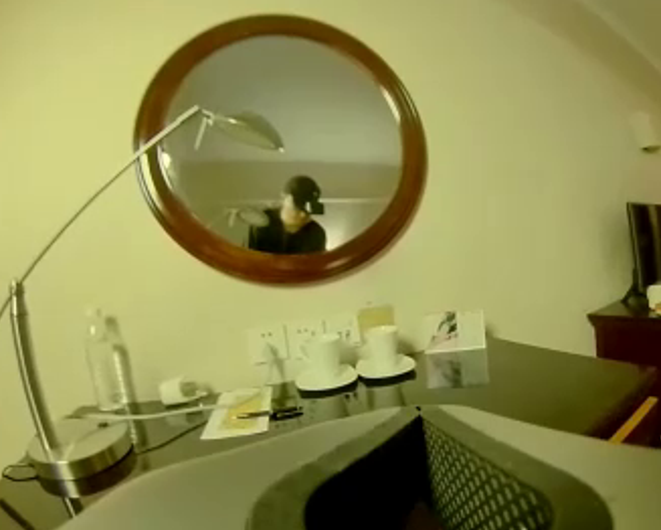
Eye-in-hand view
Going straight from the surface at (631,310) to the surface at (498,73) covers 118.5 cm.
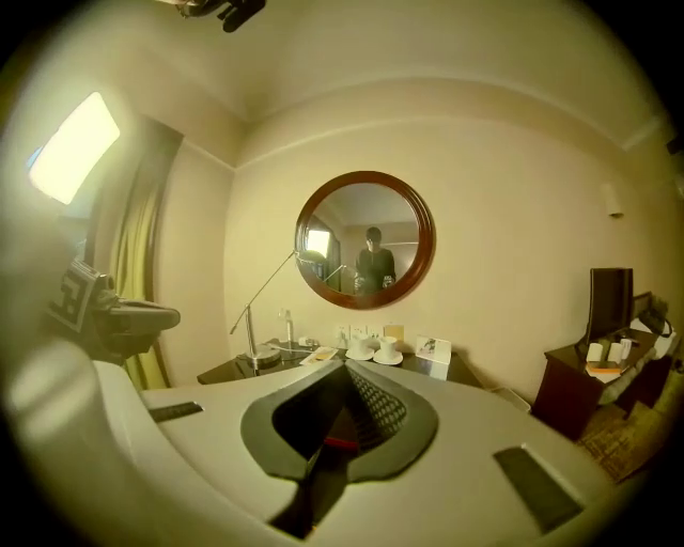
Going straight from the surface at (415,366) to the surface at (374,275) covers 49.2 cm.
